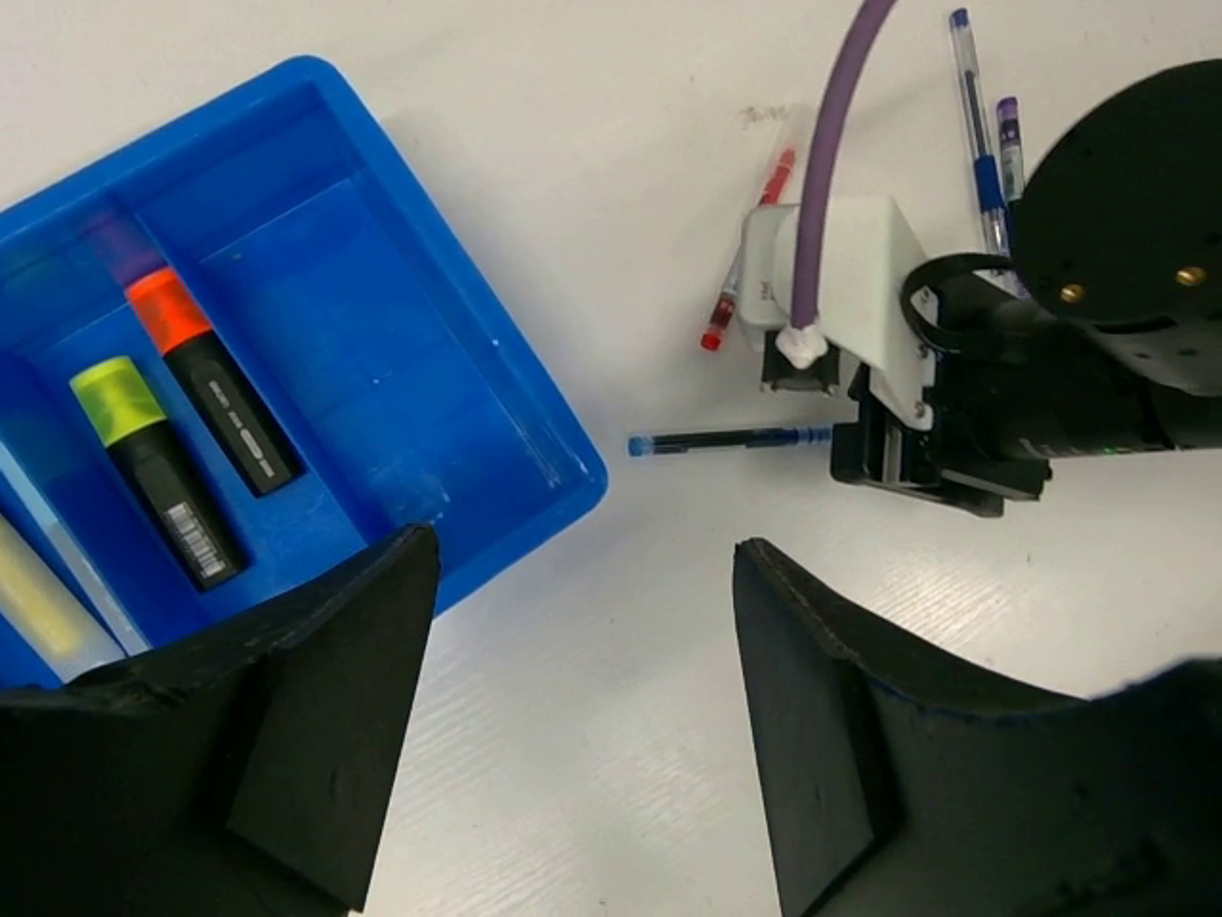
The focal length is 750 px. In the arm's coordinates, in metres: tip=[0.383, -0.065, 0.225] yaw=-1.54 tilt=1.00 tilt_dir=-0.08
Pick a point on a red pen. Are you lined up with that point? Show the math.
Red pen: pixel (799, 123)
Going straight down, the gripper lands at: (540, 547)
Offset right in the picture ≈ 0.138 m
Offset up in the picture ≈ 0.223 m
Picture right, in the arm's axes = (cos(yaw), sin(yaw)) = (cos(-1.54), sin(-1.54)) = (0.031, -1.000)
Picture up, in the arm's axes = (-sin(yaw), cos(yaw)) = (1.000, 0.031)
Move = offset right * picture right + offset up * picture up = 0.138 * (0.031, -1.000) + 0.223 * (1.000, 0.031) = (0.227, -0.131) m
Target = tip + move = (0.383, -0.065) + (0.227, -0.131) = (0.610, -0.196) m
Distance to move = sqrt(0.227^2 + (-0.131)^2) = 0.262 m
Lined up (within 0.02 m)? 0.262 >= 0.02, so no
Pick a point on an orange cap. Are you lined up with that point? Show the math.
Orange cap: pixel (172, 316)
Going straight down, the gripper lands at: (540, 547)
Offset right in the picture ≈ -0.154 m
Offset up in the picture ≈ 0.098 m
Picture right, in the arm's axes = (cos(yaw), sin(yaw)) = (cos(-1.54), sin(-1.54)) = (0.031, -1.000)
Picture up, in the arm's axes = (-sin(yaw), cos(yaw)) = (1.000, 0.031)
Move = offset right * picture right + offset up * picture up = -0.154 * (0.031, -1.000) + 0.098 * (1.000, 0.031) = (0.093, 0.157) m
Target = tip + move = (0.383, -0.065) + (0.093, 0.157) = (0.476, 0.092) m
Distance to move = sqrt(0.093^2 + 0.157^2) = 0.182 m
Lined up (within 0.02 m)? 0.182 >= 0.02, so no
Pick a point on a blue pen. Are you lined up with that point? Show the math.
Blue pen: pixel (990, 199)
Going straight down, the gripper lands at: (540, 547)
Offset right in the picture ≈ 0.245 m
Offset up in the picture ≈ 0.189 m
Picture right, in the arm's axes = (cos(yaw), sin(yaw)) = (cos(-1.54), sin(-1.54)) = (0.031, -1.000)
Picture up, in the arm's axes = (-sin(yaw), cos(yaw)) = (1.000, 0.031)
Move = offset right * picture right + offset up * picture up = 0.245 * (0.031, -1.000) + 0.189 * (1.000, 0.031) = (0.197, -0.239) m
Target = tip + move = (0.383, -0.065) + (0.197, -0.239) = (0.580, -0.304) m
Distance to move = sqrt(0.197^2 + (-0.239)^2) = 0.310 m
Lined up (within 0.02 m)? 0.310 >= 0.02, so no
